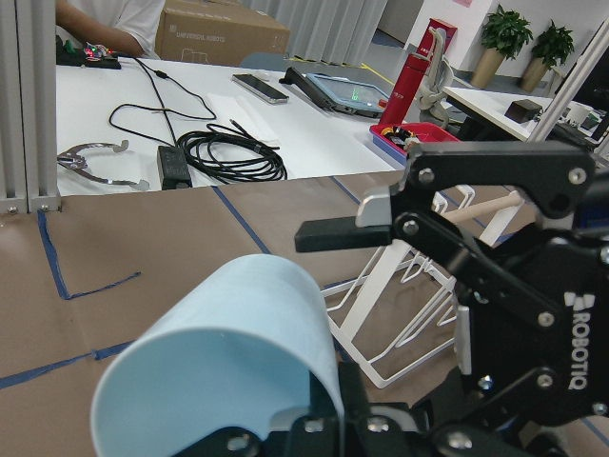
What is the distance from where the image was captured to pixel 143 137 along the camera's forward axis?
86.3 cm

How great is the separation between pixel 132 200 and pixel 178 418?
0.468m

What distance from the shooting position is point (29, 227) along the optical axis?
48.9cm

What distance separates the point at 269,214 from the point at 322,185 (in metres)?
0.157

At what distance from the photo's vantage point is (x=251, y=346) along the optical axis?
0.193 meters

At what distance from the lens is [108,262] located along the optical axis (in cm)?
48.8

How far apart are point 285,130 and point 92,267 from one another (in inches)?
27.72

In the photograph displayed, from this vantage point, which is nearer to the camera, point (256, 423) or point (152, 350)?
point (152, 350)

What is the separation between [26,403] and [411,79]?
3.793 ft

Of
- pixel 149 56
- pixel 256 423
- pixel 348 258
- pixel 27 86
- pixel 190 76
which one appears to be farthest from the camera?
pixel 149 56

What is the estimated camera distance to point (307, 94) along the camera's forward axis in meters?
1.329

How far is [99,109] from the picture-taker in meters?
0.892

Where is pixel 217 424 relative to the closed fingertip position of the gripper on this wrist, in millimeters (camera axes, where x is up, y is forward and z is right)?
(-20, 15, -48)

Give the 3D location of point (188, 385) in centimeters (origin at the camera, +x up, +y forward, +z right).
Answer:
(-6.1, 17.5, -4.7)

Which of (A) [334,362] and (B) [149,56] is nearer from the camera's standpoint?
(A) [334,362]

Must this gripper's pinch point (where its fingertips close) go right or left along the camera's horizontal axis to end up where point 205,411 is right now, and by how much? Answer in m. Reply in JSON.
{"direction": "left", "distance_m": 0.053}

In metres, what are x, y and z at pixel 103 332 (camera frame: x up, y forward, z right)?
(-0.097, 0.419, -0.193)

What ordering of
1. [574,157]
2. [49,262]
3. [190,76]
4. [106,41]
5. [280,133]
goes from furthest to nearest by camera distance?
[106,41] → [190,76] → [280,133] → [49,262] → [574,157]

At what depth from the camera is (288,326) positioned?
0.453ft

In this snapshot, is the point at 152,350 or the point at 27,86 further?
the point at 27,86

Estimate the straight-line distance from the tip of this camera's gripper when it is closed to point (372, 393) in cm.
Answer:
32.8

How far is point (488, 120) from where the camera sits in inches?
75.30

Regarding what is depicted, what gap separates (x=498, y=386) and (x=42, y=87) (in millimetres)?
461

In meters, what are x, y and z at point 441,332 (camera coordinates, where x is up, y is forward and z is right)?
(-0.132, 0.570, 0.173)

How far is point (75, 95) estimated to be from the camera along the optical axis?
2.972ft

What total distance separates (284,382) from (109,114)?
85.7cm

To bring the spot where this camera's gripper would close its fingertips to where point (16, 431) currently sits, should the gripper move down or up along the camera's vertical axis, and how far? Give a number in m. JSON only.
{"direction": "down", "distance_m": 0.094}
